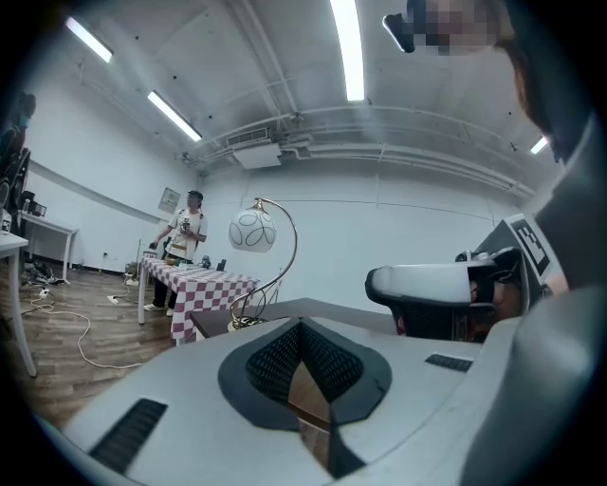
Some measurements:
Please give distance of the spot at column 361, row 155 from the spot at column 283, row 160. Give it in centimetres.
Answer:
About 158.7 cm, straight-line.
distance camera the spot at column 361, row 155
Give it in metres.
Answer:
Somewhere near 1.793 m.
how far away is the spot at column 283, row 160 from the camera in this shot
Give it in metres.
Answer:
The spot at column 283, row 160 sits about 2.673 m away.
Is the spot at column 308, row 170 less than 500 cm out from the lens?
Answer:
yes
